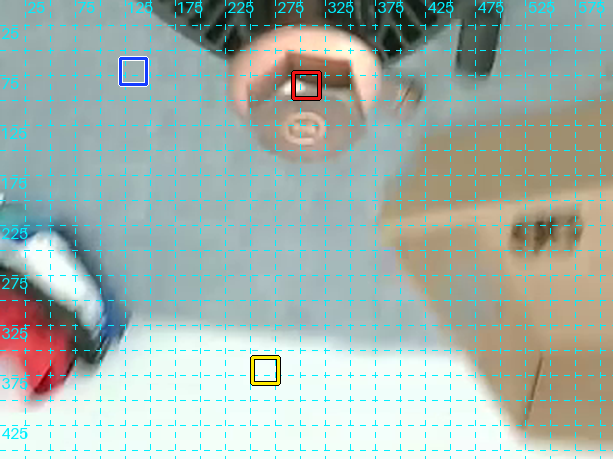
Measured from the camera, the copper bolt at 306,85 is 10.9 cm away.
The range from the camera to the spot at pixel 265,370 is 65.5 cm.
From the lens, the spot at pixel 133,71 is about 49.6 cm away.
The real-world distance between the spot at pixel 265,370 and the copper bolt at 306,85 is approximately 56.3 cm.
